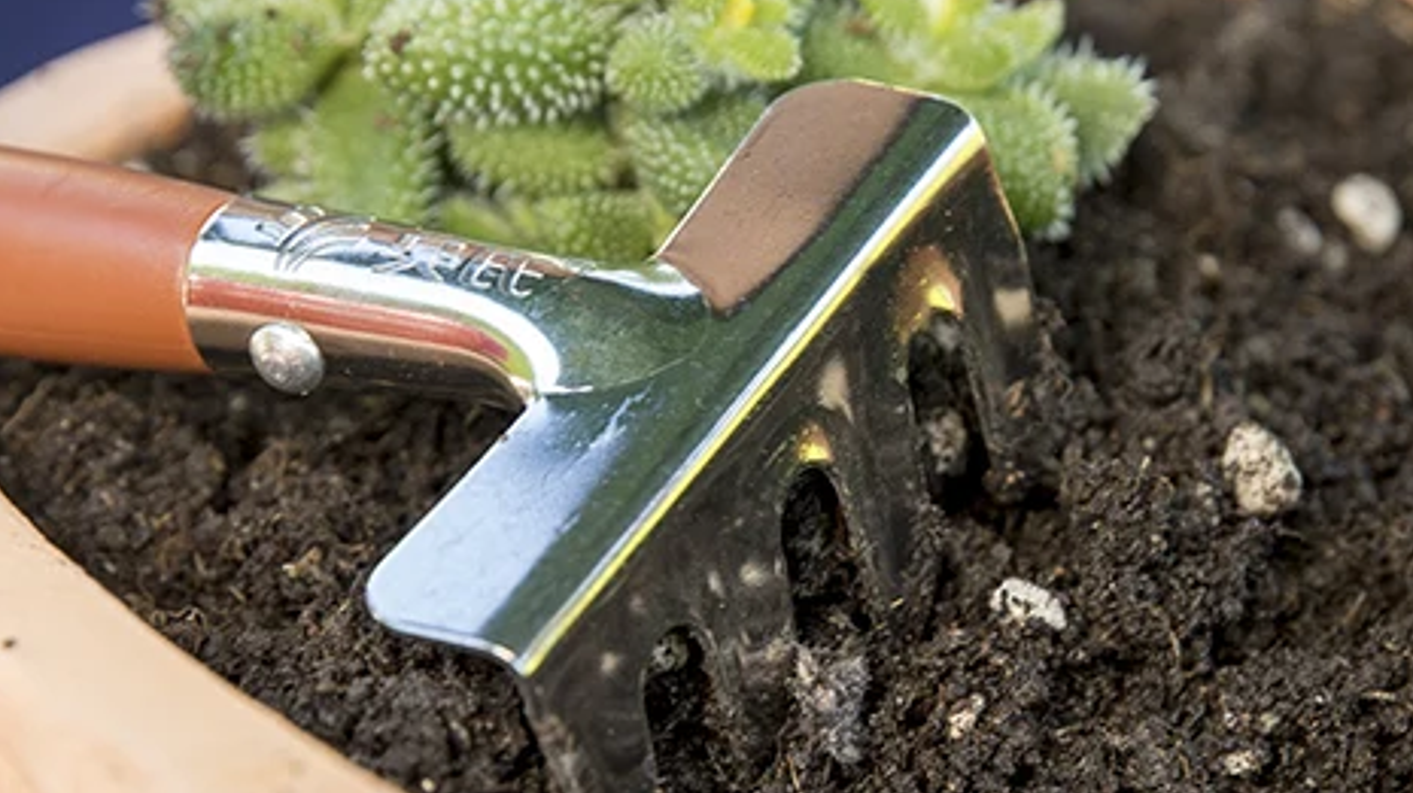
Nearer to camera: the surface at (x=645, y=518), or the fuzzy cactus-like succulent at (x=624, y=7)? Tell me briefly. Should be the surface at (x=645, y=518).
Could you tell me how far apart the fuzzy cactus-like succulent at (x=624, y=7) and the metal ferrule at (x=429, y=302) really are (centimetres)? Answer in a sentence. I'd say 5.4 cm.
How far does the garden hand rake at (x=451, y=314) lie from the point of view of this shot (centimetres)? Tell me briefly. Approximately 35.1 cm.
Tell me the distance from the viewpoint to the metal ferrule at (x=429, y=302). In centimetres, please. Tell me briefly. Around 35.2 cm.
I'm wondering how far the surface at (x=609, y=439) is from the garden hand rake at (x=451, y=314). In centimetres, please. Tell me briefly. Close to 2.1 cm.
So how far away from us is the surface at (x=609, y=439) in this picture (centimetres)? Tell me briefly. 34.1 cm.
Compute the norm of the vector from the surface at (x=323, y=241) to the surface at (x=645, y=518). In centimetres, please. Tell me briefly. Looks like 4.6 cm.
